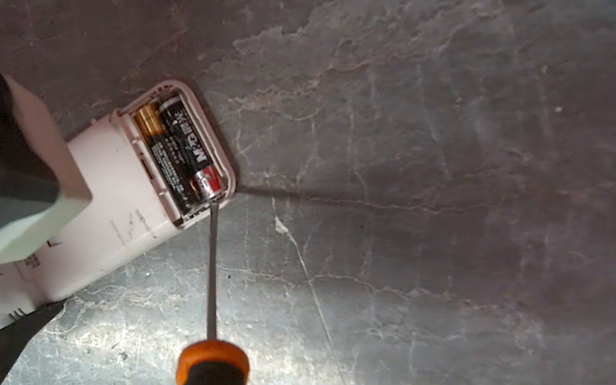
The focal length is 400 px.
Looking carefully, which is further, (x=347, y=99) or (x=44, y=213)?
(x=347, y=99)

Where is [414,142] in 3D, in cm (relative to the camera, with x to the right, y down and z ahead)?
(3.8, -1.7, 17.2)

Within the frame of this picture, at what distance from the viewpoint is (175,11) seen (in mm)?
166

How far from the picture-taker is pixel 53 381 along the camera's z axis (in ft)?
0.56

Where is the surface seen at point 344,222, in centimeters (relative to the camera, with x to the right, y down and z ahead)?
(1.3, 1.2, 17.3)

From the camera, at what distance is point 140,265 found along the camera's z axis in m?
0.17

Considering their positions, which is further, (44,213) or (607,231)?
(607,231)

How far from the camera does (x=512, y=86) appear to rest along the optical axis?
17.3cm

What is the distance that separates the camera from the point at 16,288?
15.2 centimetres

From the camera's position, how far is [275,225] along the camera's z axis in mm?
171

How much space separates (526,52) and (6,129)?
0.567ft

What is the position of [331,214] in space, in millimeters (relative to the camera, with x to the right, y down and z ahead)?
(7, 9, 172)

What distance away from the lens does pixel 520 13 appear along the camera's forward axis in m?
0.17

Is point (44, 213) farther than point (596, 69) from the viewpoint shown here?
No

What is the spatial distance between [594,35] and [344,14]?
8.4cm

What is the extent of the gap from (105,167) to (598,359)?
202 millimetres

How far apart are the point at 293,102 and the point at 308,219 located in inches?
1.78

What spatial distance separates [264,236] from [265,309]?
30mm

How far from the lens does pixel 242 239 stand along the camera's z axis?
0.562ft

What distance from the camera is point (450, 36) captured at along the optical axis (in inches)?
6.73

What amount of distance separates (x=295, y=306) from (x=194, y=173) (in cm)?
6.9
